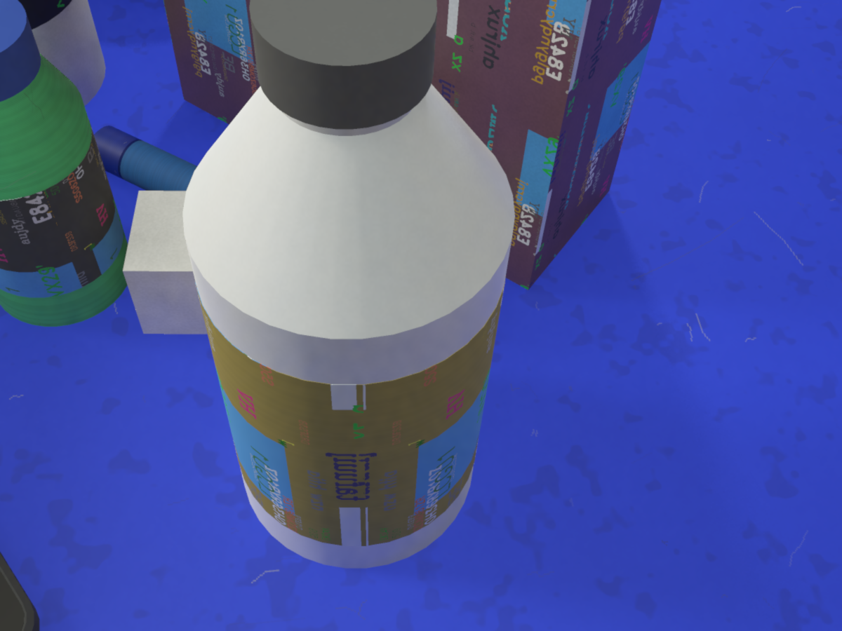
Please verify whether the lens is less than 13 cm from the bottle at x=351, y=280.
=> No.
Is the surface at x=321, y=521 farther from the camera than the surface at x=428, y=331, or is it the other way around?
=> The surface at x=321, y=521.
What's the distance between the surface at x=111, y=147 and the surface at x=321, y=521?
=> Approx. 16.2 cm.
Which has the larger distance to the camera, the surface at x=335, y=439 or the surface at x=594, y=317?
=> The surface at x=594, y=317.
Which of the surface at x=111, y=147 and the surface at x=115, y=49 is the camera farther from?
=> The surface at x=115, y=49.
What's the z-distance of the surface at x=406, y=201 from the camera?
=> Approx. 17.1 cm.
Next, the distance between the bottle at x=351, y=280 and the surface at x=594, y=317.
=> Approx. 15.8 cm.
Work out how far the surface at x=115, y=49 is from the surface at x=406, y=201.
=> Approx. 25.7 cm.
